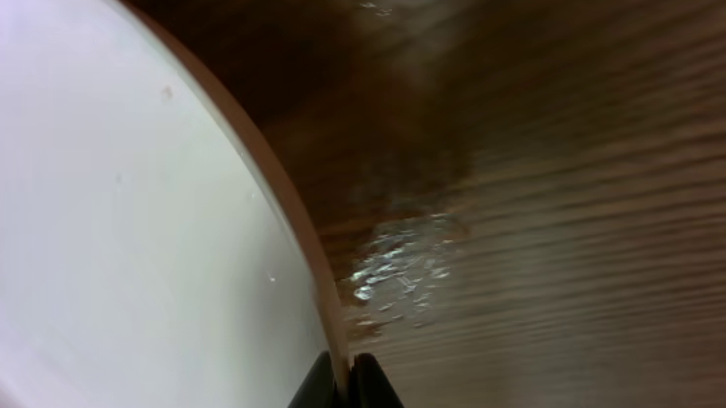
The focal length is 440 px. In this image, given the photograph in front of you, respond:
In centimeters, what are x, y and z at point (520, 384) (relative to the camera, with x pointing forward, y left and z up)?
(23.8, -8.6, -9.9)

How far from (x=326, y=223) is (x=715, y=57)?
158 millimetres

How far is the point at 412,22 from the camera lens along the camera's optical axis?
16.1cm

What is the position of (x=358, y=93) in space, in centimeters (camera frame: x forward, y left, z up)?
(17.7, 0.2, 4.4)

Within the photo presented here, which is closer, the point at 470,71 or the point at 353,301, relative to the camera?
the point at 470,71

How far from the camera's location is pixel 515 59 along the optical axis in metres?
0.161

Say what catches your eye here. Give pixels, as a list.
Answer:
- white plate (79, 246)

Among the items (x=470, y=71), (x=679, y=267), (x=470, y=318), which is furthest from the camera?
(x=470, y=318)

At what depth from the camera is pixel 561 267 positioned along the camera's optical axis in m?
0.198

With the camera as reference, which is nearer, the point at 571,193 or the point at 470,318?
the point at 571,193

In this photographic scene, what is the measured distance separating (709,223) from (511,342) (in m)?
0.100

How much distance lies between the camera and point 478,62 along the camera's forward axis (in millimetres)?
164

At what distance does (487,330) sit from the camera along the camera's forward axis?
22.4 centimetres

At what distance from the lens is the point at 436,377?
9.69 inches

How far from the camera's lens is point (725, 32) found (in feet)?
0.481

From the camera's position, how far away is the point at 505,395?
24.3cm

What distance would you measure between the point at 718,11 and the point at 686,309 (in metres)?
0.124

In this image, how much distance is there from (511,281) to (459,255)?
2.8 centimetres
